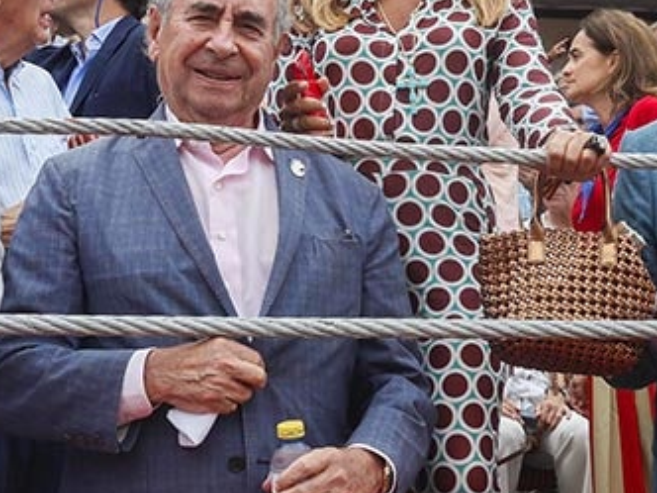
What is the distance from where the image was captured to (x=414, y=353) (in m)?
2.39

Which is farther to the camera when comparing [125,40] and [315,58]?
[125,40]

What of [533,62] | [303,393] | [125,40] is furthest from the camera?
[125,40]

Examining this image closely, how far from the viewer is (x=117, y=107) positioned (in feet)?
11.3

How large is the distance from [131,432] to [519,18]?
104 centimetres

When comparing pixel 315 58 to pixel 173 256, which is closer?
pixel 173 256

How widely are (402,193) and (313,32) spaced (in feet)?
1.17

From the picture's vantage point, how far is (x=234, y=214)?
2290 mm

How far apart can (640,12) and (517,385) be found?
433 inches

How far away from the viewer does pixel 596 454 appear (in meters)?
3.31

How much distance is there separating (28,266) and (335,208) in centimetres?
46

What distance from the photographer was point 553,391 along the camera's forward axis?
190 inches

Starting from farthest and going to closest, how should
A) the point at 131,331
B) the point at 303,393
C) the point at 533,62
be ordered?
the point at 533,62 > the point at 303,393 > the point at 131,331

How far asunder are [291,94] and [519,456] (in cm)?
226

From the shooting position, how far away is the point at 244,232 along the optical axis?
2275 mm

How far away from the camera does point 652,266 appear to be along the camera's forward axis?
241 centimetres

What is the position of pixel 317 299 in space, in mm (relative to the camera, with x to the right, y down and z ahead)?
(-15, 77, 2205)

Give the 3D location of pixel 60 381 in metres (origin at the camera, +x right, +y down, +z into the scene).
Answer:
(-0.35, 0.18, 2.06)

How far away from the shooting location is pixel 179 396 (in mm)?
2035

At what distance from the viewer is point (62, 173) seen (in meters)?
2.31

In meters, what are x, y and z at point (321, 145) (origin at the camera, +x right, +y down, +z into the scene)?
(-0.01, -0.13, 1.94)

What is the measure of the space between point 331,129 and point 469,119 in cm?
24

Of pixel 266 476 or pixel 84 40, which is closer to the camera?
pixel 266 476
